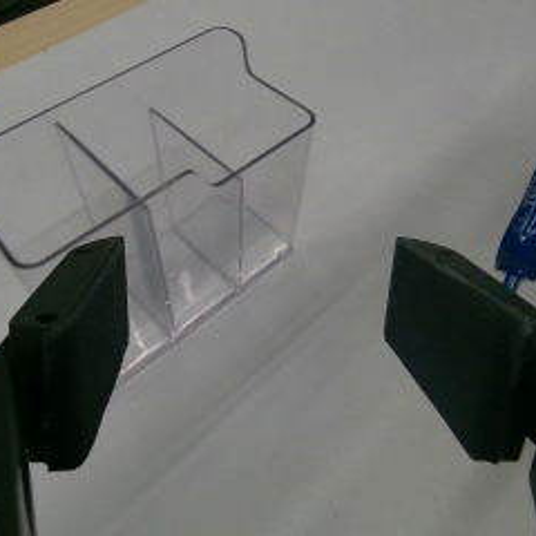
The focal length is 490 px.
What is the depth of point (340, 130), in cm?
31.7
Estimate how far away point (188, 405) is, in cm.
21.8
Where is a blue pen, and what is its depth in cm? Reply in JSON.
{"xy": [534, 222], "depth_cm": 13.8}
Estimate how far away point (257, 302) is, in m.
0.246
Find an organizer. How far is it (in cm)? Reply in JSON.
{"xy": [159, 161], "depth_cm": 22.9}
